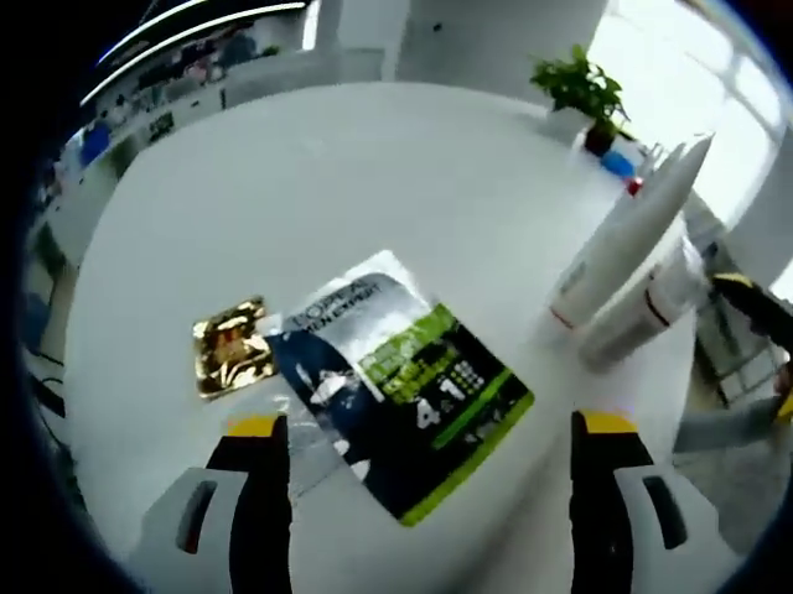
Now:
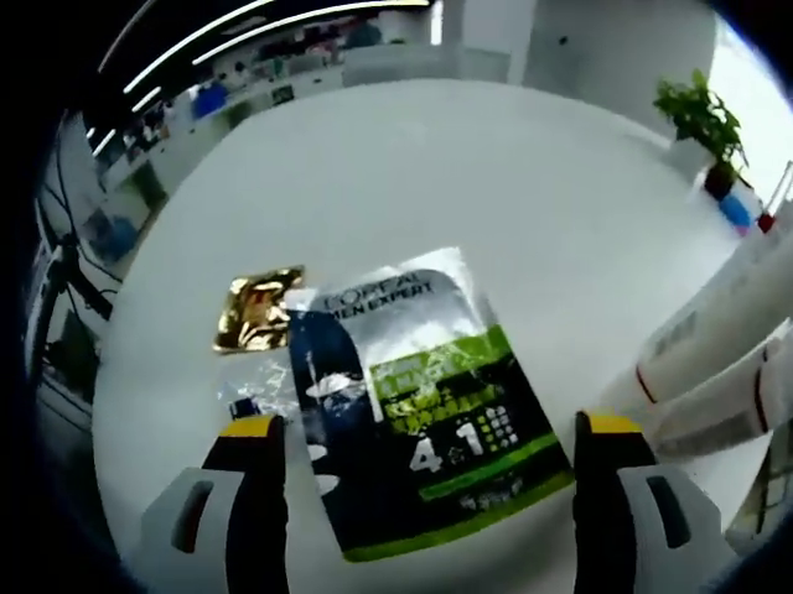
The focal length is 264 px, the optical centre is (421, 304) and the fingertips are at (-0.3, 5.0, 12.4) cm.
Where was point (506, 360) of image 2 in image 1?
[454, 326]
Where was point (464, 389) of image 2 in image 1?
[434, 355]
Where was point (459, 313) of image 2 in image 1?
[408, 302]
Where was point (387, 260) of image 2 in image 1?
[330, 272]
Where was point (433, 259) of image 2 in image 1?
[372, 263]
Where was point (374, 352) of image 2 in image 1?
[355, 349]
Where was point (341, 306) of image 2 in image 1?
[310, 320]
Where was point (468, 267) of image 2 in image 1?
[404, 265]
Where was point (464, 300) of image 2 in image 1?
[407, 291]
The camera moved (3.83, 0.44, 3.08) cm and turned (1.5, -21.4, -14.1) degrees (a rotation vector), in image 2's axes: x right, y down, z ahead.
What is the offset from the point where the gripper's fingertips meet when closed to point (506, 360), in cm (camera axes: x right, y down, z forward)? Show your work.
Match in image 1: (454, 326)
Lens distortion: too large to triangulate
Depth ≈ 13.6 cm
Right of the camera ≈ 4.6 cm
Down from the camera ≈ 3.1 cm
Offset = (right, down, depth) − fingertips = (4.6, 3.1, 13.6) − (-0.3, 5.0, 12.4) = (4.9, -1.9, 1.2) cm
Is that point where the fingertips would close? no
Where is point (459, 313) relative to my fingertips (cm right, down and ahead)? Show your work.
Match in image 1: (408, 302)
Lens distortion: small
Corrected for the turn = (408, 302) rotated by (-1.5, 21.4, 14.1) degrees = (509, 318)
Shift in x = 509 − 459 = 50 px
Pixels from centre = 509 − 421 = 88 px
Depth = (focal length × move right − pixels from centre × move ahead) / shift = (264 × 3.83 − 88 × 3.08) / 50 = (1011.12 − 271.04) / 50 = 740.08 / 50 = 14.8 cm
Right of the camera = (x − centre x) × depth / focal length = (459 − 421) × 14.8 / 264 = 2.1 cm
Down from the camera = (y − centre y) × depth / focal length = (313 − 304) × 14.8 / 264 = 0.5 cm
Offset = (right, down, depth) − fingertips = (2.1, 0.5, 14.8) − (-0.3, 5.0, 12.4) = (2.4, -4.5, 2.4) cm
Is that point where the fingertips would close? no
